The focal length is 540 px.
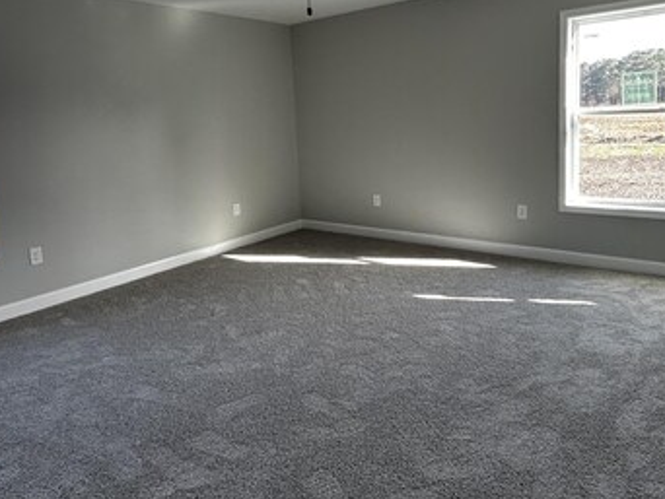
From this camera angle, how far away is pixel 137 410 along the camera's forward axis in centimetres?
270

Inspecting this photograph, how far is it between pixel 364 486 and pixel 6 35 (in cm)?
371

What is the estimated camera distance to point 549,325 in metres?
3.42

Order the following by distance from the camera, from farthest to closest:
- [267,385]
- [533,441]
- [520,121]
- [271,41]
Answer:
[271,41] → [520,121] → [267,385] → [533,441]

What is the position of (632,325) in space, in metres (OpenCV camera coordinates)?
(1.79, 0.43, 3.38)

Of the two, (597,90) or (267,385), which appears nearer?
(267,385)

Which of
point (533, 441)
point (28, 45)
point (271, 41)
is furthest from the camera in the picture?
point (271, 41)

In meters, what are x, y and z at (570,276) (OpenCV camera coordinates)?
(1.83, 0.18, 4.29)

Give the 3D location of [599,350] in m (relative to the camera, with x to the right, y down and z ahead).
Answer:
(1.45, 0.53, 3.09)

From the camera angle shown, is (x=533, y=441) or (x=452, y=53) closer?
(x=533, y=441)

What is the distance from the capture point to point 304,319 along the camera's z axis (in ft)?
12.2

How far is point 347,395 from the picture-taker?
109 inches

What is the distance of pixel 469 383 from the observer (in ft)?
9.20

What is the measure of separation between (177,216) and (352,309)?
6.95 ft

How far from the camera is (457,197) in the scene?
5130mm

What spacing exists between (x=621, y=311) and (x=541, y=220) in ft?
4.17

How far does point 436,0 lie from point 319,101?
168 centimetres

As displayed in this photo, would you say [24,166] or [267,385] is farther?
[24,166]

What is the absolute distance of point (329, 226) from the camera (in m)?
6.21

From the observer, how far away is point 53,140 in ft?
13.1

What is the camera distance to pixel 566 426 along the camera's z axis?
95.8 inches

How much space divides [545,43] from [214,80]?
3.01 m

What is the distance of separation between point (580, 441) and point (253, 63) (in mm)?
4572
